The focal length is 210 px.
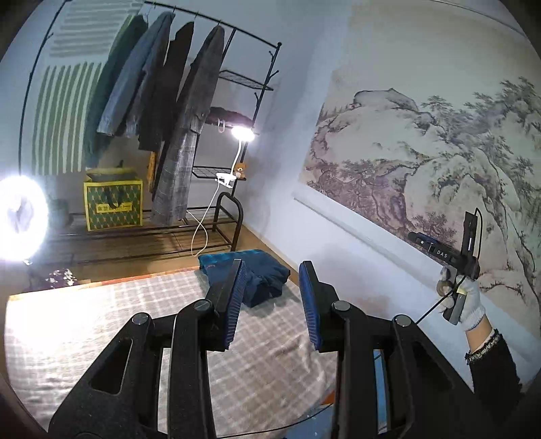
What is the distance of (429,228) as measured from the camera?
0.800 meters

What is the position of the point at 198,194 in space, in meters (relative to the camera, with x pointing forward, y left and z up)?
(1.611, 0.596, 0.173)

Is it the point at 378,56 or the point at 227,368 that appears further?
the point at 378,56

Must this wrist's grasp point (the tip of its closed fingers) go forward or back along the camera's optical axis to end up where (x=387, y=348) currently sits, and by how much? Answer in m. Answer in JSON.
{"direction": "back", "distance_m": 0.071}

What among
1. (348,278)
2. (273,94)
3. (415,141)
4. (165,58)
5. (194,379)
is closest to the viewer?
(194,379)

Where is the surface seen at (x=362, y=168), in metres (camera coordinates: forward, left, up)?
(1.055, -0.508, 0.259)

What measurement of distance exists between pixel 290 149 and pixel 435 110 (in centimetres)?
104.3

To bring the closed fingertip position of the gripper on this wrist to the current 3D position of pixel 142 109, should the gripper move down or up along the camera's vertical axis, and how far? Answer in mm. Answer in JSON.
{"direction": "up", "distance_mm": 450}

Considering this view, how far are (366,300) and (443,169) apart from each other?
0.842 m

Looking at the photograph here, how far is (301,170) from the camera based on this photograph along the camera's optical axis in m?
1.403

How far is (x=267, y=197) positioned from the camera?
5.541ft

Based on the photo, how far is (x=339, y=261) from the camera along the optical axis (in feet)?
3.946

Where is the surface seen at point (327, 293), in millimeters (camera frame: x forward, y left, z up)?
(90, -26, -37)

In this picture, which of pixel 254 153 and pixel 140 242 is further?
pixel 254 153

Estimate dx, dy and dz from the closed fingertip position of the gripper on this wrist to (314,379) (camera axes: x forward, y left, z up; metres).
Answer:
(0.305, -0.120, -0.425)

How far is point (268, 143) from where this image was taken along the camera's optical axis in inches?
65.89

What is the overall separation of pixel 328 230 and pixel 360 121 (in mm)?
699

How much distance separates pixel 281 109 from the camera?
1.545 meters

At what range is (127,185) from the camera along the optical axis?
2.792ft

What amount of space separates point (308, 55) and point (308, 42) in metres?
0.174

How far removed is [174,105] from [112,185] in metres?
0.491

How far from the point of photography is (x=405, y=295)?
2.898 ft

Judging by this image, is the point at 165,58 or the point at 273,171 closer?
the point at 165,58

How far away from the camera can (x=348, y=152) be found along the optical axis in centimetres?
111.6

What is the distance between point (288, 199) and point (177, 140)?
0.926 metres

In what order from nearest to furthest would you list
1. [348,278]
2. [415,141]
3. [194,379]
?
[194,379] → [415,141] → [348,278]

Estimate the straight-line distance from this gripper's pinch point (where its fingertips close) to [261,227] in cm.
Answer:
162.8
